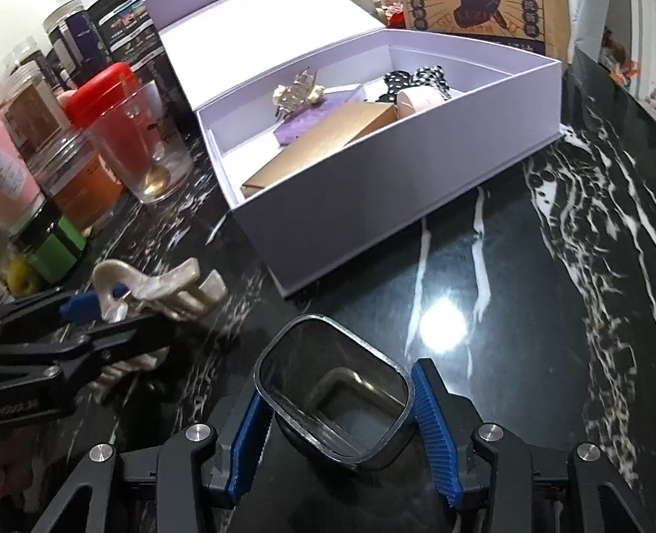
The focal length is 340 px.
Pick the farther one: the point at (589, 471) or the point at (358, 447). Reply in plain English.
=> I'd go with the point at (358, 447).
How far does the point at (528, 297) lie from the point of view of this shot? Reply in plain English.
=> Roughly 131 mm from the viewpoint.
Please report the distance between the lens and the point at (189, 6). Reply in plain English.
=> 349 mm or so.
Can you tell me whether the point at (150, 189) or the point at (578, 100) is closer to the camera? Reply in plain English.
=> The point at (578, 100) is nearer the lens.
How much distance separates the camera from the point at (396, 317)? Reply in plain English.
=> It's 148 mm away.
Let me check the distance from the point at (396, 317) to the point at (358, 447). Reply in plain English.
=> Looks like 59 mm.
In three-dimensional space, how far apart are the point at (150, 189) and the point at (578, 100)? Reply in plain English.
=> They're about 413 mm apart.
